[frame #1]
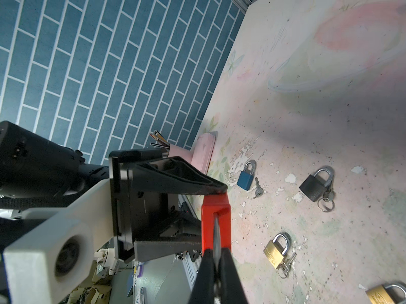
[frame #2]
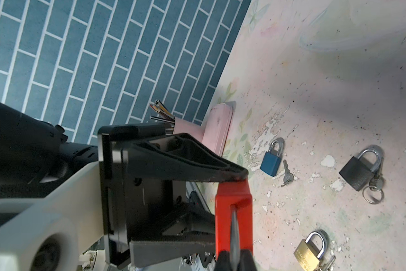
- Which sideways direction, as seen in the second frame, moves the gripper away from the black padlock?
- left
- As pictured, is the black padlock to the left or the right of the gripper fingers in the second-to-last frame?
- right
